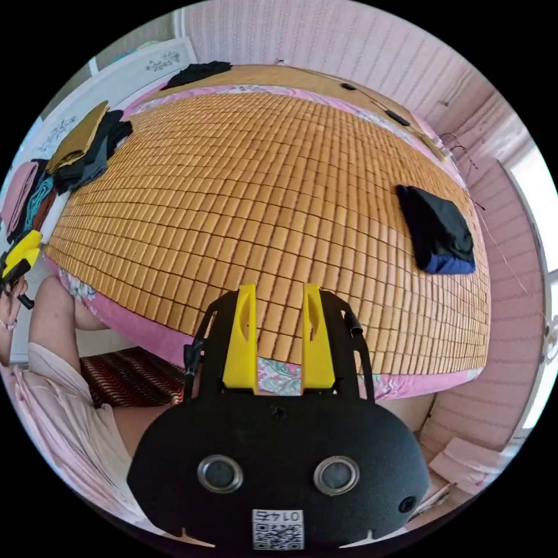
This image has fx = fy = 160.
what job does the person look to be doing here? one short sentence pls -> They seem to be folding and sorting clothes on a bed.
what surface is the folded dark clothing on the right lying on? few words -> a tan bamboo-style mat on a bed
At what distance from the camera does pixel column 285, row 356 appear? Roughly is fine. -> 26 cm
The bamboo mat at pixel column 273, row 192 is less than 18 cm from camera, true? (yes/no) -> no
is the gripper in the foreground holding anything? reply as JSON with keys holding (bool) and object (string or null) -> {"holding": false, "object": null}
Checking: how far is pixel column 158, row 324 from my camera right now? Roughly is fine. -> 25 cm
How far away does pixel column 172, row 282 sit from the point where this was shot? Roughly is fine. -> 26 cm
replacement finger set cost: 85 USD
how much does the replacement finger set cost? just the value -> 85 USD
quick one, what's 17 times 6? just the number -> 102
